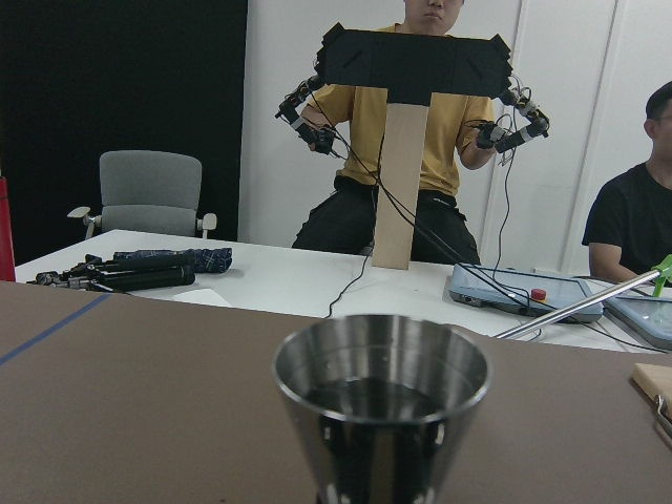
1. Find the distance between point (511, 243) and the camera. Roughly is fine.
Seen from the camera, point (511, 243) lies at a depth of 2.5 m.
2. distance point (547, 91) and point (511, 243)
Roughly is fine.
A straight line from point (547, 91) to point (511, 243) would be 0.7 m long.
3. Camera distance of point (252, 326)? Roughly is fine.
Point (252, 326) appears at a camera distance of 0.6 m.
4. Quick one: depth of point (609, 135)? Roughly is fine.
Point (609, 135) lies at roughly 2.3 m from the camera.
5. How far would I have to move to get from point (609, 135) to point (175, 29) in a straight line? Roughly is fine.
Point (609, 135) and point (175, 29) sit about 2.1 m from each other.
